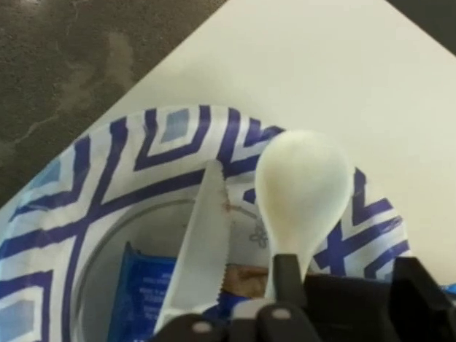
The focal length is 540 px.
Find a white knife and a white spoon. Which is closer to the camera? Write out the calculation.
White knife: pixel (202, 250), depth ≈ 17.5 cm
White spoon: pixel (298, 182), depth ≈ 20.3 cm
Compare the depths: 17.5 < 20.3
Closer to the camera: white knife
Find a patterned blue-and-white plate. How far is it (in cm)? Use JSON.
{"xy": [22, 319], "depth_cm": 15.6}
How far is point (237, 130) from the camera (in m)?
0.202
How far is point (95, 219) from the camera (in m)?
0.188
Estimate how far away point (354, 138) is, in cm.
26.7
